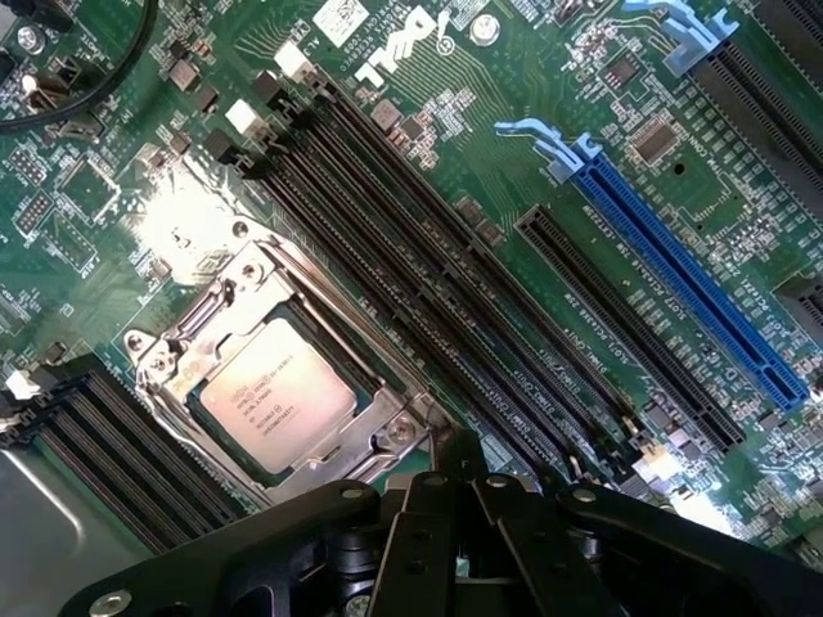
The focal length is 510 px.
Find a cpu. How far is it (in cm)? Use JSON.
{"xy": [278, 392], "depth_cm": 16.1}
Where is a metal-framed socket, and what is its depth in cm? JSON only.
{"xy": [174, 374], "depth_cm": 16.7}
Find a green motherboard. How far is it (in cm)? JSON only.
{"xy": [513, 76], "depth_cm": 14.2}
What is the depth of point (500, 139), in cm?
14.6
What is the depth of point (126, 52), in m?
0.140
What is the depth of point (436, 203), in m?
0.146
